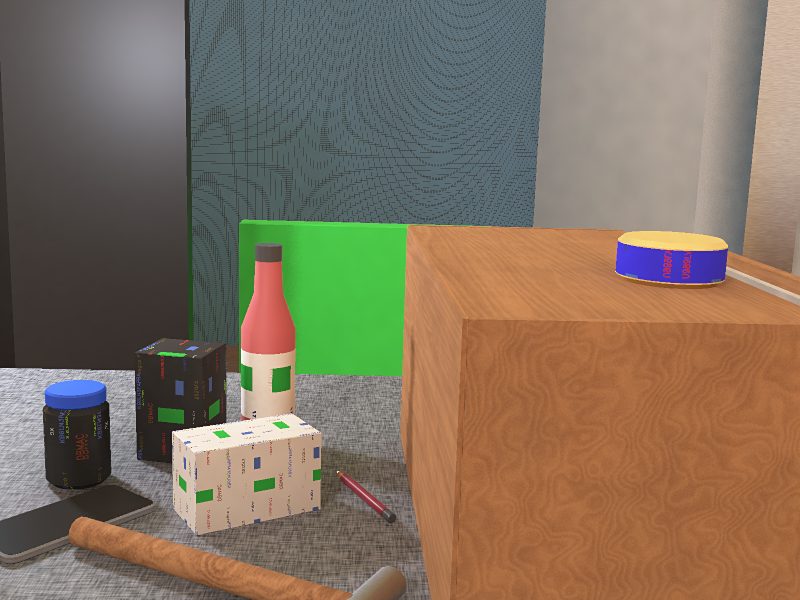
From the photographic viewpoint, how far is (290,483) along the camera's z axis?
0.888 meters

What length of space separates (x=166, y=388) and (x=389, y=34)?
10.990 ft

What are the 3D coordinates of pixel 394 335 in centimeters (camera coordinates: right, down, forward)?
(-1.7, 10.7, 285.4)

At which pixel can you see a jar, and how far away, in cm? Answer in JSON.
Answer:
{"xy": [76, 434], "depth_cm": 92.4}

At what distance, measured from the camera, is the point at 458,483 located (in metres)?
0.617

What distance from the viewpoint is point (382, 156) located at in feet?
13.768

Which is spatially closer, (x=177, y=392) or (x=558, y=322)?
(x=558, y=322)

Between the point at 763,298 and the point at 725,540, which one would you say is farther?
the point at 763,298

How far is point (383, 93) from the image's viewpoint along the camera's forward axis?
4.142m

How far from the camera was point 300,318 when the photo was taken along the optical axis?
283.4cm

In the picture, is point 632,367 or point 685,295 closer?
point 632,367

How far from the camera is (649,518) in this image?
627mm

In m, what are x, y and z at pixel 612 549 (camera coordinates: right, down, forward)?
(0.141, 0.166, 0.629)

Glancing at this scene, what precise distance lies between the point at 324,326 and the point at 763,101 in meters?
1.687

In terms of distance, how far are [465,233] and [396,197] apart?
3.276 metres

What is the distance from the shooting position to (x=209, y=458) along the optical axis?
0.840 metres

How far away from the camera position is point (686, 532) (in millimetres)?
630

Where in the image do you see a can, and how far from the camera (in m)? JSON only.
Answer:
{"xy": [671, 259], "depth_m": 0.719}

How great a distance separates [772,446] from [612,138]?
12.351ft
